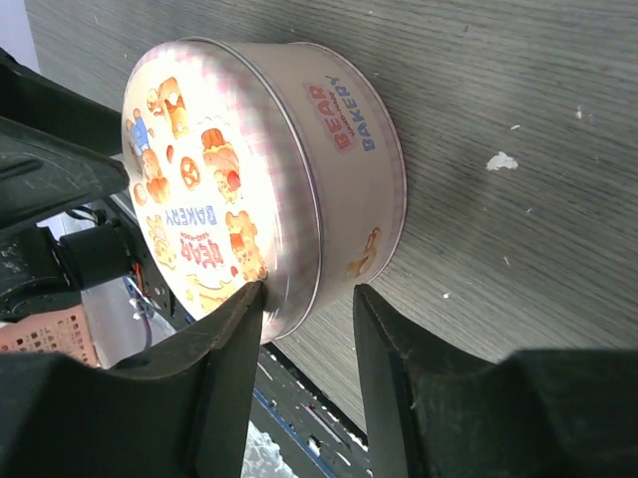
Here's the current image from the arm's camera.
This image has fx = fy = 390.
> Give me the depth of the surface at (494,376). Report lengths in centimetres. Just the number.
4.0
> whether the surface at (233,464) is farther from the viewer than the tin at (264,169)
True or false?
False
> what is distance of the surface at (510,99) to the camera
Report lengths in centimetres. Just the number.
13.0
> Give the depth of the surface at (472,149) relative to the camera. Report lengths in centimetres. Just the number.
14.5
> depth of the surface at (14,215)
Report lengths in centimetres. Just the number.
18.1
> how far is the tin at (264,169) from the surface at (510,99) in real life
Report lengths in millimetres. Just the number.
86
